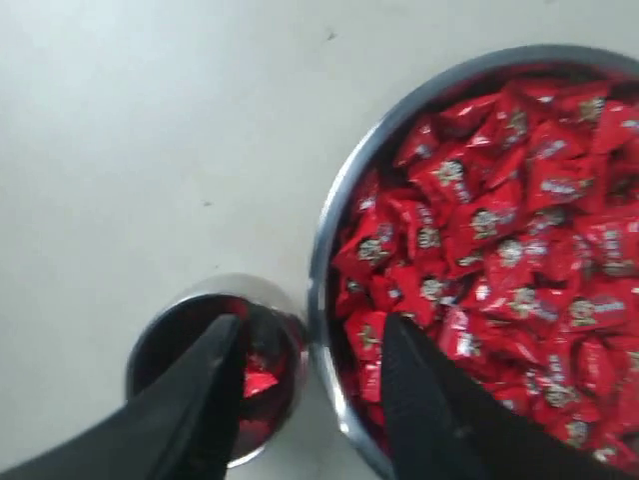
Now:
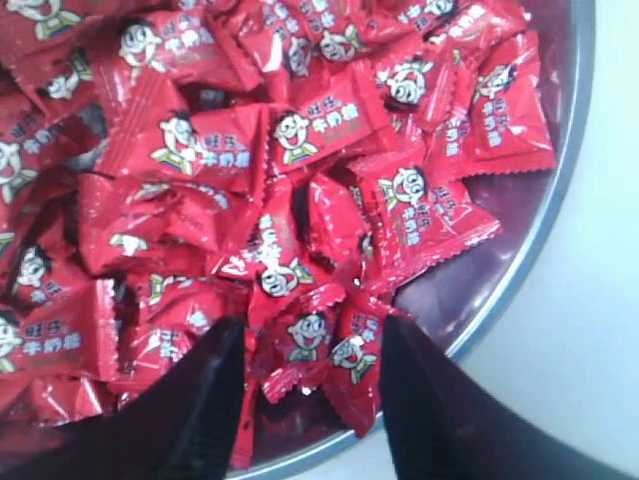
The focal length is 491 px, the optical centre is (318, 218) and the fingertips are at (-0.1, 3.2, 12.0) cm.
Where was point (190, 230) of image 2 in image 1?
[519, 349]
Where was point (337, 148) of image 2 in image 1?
[608, 324]
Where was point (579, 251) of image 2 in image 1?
out of view
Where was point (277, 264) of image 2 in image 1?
[558, 385]
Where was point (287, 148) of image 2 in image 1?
[575, 318]
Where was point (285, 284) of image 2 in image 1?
[563, 399]
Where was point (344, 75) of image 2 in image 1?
[615, 285]
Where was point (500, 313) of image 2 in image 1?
out of view
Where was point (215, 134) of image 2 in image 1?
[543, 300]
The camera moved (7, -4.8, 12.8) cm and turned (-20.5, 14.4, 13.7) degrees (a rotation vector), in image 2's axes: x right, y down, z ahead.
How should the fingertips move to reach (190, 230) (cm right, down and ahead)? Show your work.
Same point in image 1: (519, 349)
Lens distortion: small
Without the rotation = (519, 349) rotated by (20.5, -14.4, -13.7) degrees = (387, 135)
Shift in x = 387 − 190 = 197 px
Pixels from centre = 387 − 318 = 69 px
Depth = (focal length × move right − pixels from centre × move ahead) / shift = (491 × 7 − 69 × 12.8) / 197 = (3437 − 883.2) / 197 = 2553.8 / 197 = 13.0 cm
Right of the camera = (x − centre x) × depth / focal length = (190 − 318) × 13.0 / 491 = -3.4 cm
Down from the camera = (y − centre y) × depth / focal length = (230 − 218) × 13.0 / 491 = 0.3 cm
From the fingertips = (right, down, depth) − fingertips = (-3.4, 0.3, 13.0) − (-0.1, 3.2, 12.0) = (-3.3, -2.9, 1.0) cm
Would closing now pinch that exact spot? no
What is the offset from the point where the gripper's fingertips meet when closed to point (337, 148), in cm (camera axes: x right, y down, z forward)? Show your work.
Same point in image 1: (608, 324)
Lens distortion: small
Without the rotation = (608, 324) rotated by (20.5, -14.4, -13.7) degrees = (457, 94)
Shift in x = 457 − 337 = 120 px
Pixels from centre = 457 − 318 = 139 px
Depth = (focal length × move right − pixels from centre × move ahead) / shift = (491 × 7 − 139 × 12.8) / 120 = (3437 − 1779.2) / 120 = 1657.8 / 120 = 13.8 cm
Right of the camera = (x − centre x) × depth / focal length = (337 − 318) × 13.8 / 491 = 0.5 cm
Down from the camera = (y − centre y) × depth / focal length = (148 − 218) × 13.8 / 491 = -2.0 cm
From the fingertips = (right, down, depth) − fingertips = (0.5, -2.0, 13.8) − (-0.1, 3.2, 12.0) = (0.6, -5.2, 1.8) cm
Would closing now pinch that exact spot? no
